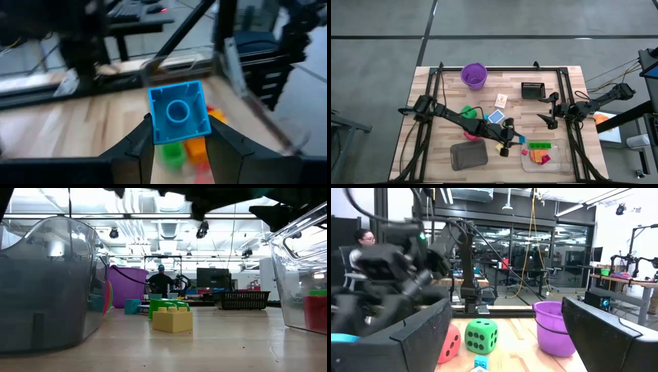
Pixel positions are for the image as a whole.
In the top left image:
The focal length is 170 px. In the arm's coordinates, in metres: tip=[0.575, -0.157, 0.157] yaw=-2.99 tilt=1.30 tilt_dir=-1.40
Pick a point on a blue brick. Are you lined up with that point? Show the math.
Blue brick: at (178, 112)
Going straight down, the gripper lands at: (180, 122)
Offset right in the image ≈ -0.001 m
Offset up in the image ≈ -0.002 m
Image right, in the arm's axes = (cos(yaw), sin(yaw)) = (cos(-2.99), sin(-2.99)) = (-0.989, -0.151)
Image up, in the arm's axes = (-sin(yaw), cos(yaw)) = (0.151, -0.989)
Move = offset right · image right + offset up · image up = -0.001 · (-0.989, -0.151) + (-0.002) · (0.151, -0.989) = (0.001, 0.002) m
New position = tip + move = (0.575, -0.157) + (0.001, 0.002) = (0.576, -0.155) m
Length of the move = √(0.001² + 0.002²) = 0.002 m
Lined up (within 0.02 m)? 0.002 < 0.02, so yes
